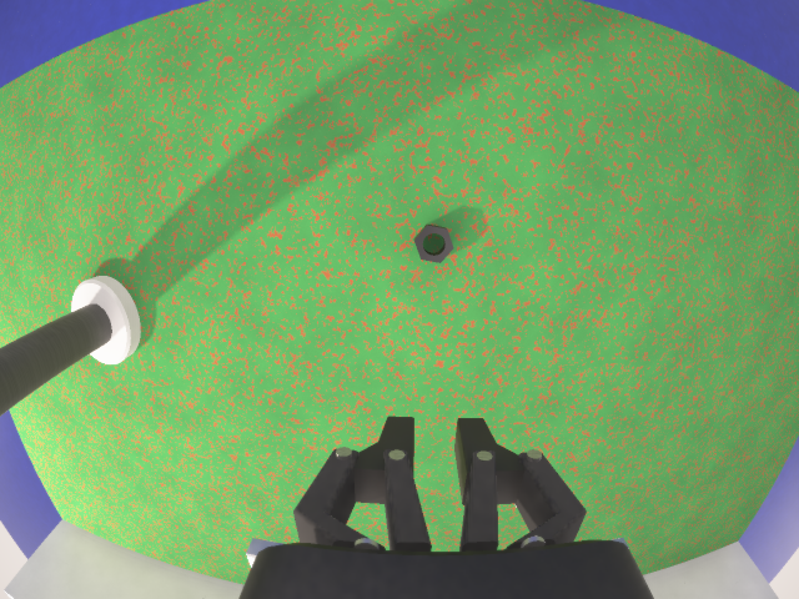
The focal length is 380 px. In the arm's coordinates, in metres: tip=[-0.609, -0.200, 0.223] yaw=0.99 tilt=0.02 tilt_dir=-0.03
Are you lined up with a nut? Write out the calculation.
Nut: pixel (441, 251)
Where the gripper would land: (421, 296)
Gap right in the picture ≈ 0.014 m
Gap up in the picture ≈ 0.038 m
Picture right, in the arm's axes = (cos(yaw), sin(yaw)) = (cos(0.99), sin(0.99)) = (0.549, 0.836)
Picture up, in the arm's axes = (-sin(yaw), cos(yaw)) = (-0.836, 0.549)
Move = gap right × picture right + gap up × picture up = 0.014 × (0.549, 0.836) + 0.038 × (-0.836, 0.549) = (-0.024, 0.033) m
New position = tip + move = (-0.609, -0.200) + (-0.024, 0.033) = (-0.633, -0.167) m
Length of the move = √((-0.024)² + 0.033²) = 0.041 m
Lined up (within 0.02 m)? 0.041 ≥ 0.02, so no
